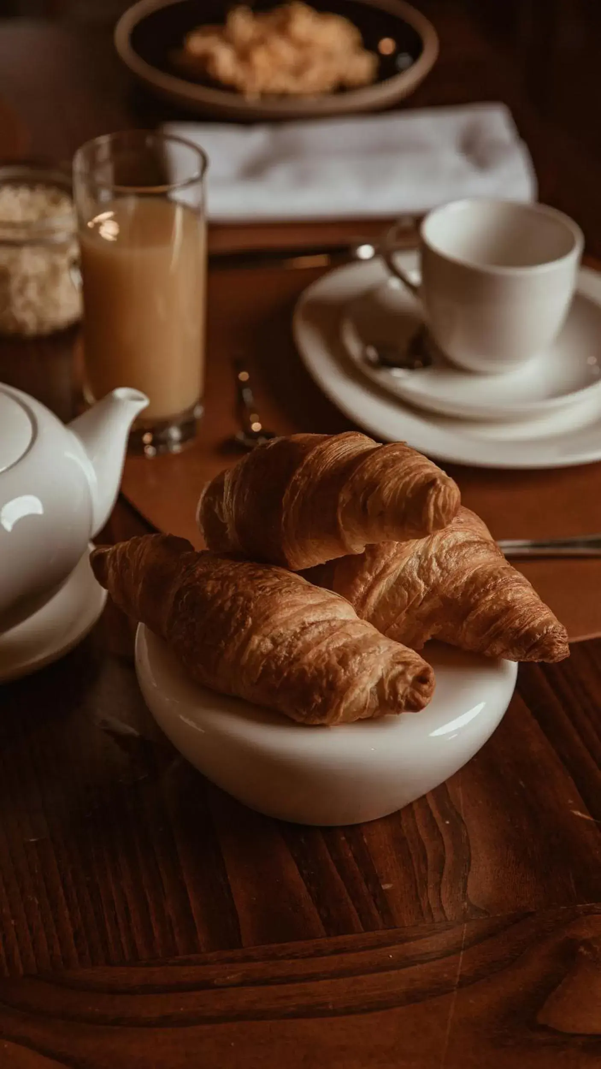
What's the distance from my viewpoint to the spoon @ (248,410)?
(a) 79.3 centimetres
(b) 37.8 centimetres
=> (a)
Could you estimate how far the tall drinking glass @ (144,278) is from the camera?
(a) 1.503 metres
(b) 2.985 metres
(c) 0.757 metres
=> (c)
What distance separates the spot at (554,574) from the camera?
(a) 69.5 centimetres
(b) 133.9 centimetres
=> (a)
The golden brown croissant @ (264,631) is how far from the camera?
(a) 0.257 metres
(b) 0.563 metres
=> (b)
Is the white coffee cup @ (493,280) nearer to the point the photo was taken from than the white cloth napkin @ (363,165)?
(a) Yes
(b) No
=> (a)
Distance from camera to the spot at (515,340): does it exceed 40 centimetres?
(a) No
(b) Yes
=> (b)
